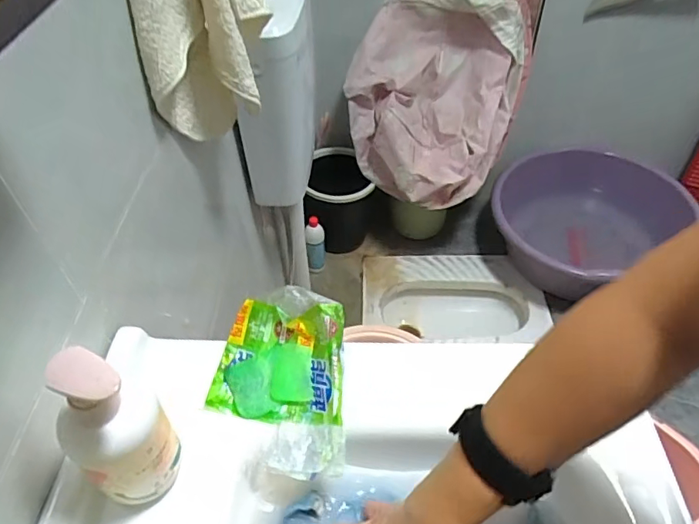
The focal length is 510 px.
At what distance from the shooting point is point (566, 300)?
1.512 m

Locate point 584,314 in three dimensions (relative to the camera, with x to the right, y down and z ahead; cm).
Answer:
(13.1, 2.9, 28.6)

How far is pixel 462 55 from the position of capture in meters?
1.449

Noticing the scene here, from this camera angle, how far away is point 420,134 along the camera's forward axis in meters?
1.477

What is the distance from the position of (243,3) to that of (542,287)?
48.33 inches

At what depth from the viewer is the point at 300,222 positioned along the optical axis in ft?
4.491

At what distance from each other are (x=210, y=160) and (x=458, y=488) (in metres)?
0.731

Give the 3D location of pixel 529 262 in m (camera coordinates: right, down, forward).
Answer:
(0.539, 0.001, 1.541)

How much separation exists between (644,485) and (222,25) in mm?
601

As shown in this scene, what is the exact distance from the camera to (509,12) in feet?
4.340

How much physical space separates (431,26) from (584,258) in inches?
35.64

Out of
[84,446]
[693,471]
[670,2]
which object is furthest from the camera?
[670,2]

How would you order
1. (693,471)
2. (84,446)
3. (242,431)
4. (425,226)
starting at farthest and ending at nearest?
(425,226) > (693,471) > (242,431) > (84,446)

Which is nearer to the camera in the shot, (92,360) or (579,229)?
(92,360)

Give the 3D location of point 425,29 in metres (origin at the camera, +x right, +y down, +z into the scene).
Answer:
(0.213, -0.647, 1.430)

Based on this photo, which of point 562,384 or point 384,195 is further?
point 384,195

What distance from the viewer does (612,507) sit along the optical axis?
0.403 meters

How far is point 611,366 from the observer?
27.6 cm

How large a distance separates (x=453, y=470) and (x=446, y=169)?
1160mm

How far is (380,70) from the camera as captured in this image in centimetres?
151.4

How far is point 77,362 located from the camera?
28.5cm

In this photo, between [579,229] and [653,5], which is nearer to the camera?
[653,5]

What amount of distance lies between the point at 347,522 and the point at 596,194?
1.579m
